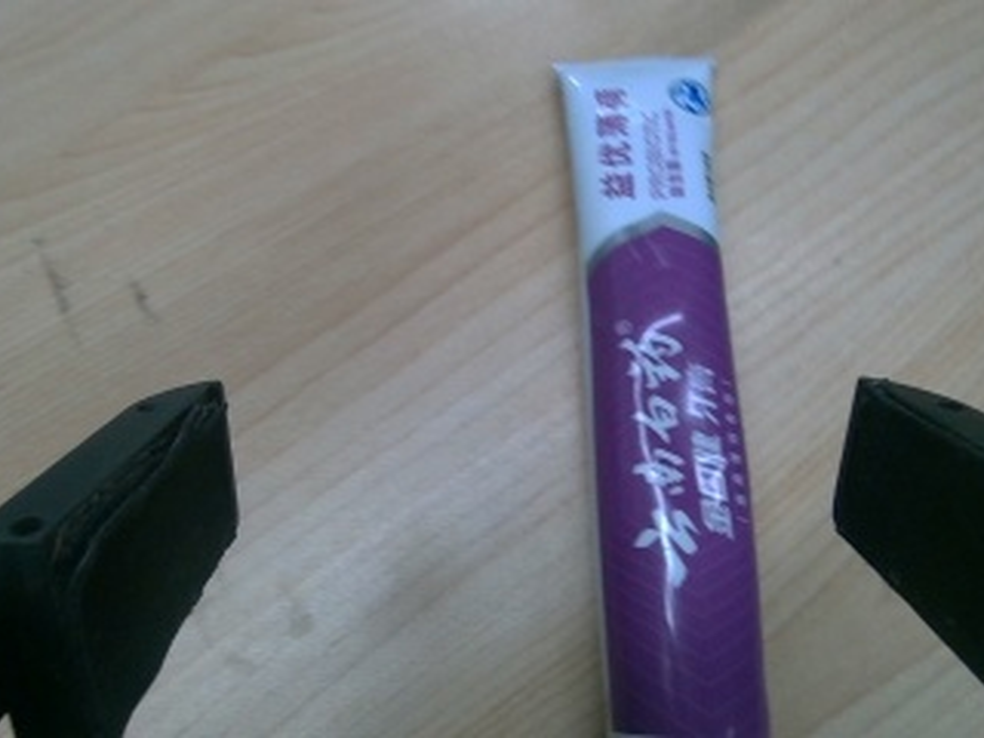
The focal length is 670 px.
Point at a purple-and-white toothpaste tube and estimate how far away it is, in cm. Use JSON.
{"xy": [674, 530], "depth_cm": 13.1}
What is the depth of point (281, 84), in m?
0.213
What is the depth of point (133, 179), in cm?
20.5
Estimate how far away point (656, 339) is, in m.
0.148
